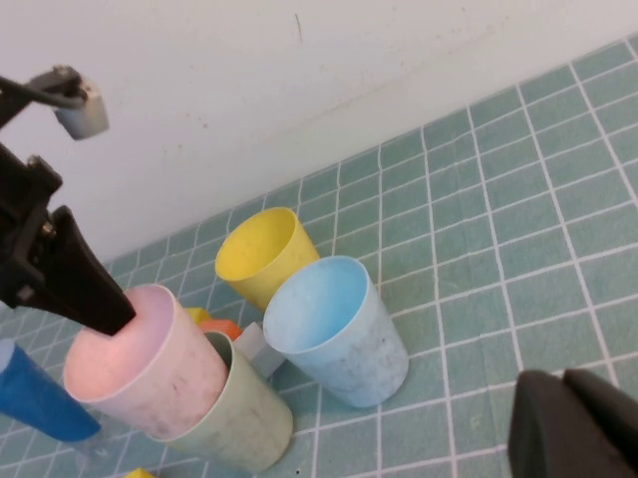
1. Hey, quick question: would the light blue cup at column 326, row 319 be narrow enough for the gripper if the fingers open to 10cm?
yes
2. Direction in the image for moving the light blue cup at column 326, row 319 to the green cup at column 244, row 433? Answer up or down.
down
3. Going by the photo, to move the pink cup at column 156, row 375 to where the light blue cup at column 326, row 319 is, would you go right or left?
right
